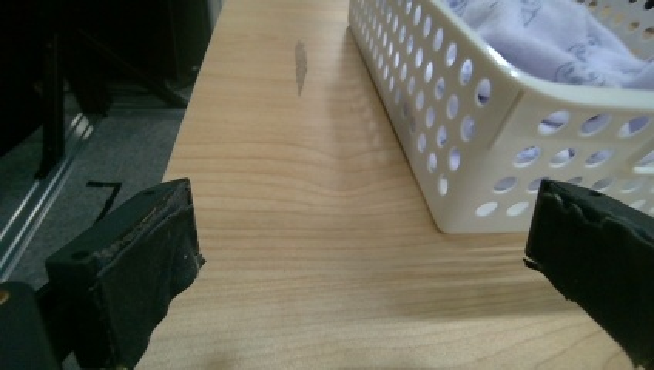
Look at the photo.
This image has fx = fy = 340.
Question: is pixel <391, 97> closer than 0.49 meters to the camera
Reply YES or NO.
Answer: YES

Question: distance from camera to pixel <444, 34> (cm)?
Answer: 13.7 centimeters

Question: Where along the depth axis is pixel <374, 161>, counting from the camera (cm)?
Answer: 19.1 centimeters

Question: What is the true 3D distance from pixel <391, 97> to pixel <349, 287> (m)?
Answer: 0.128 meters

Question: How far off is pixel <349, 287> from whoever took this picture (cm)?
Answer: 13.4 centimeters

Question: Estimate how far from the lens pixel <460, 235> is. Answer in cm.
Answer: 15.9 centimeters

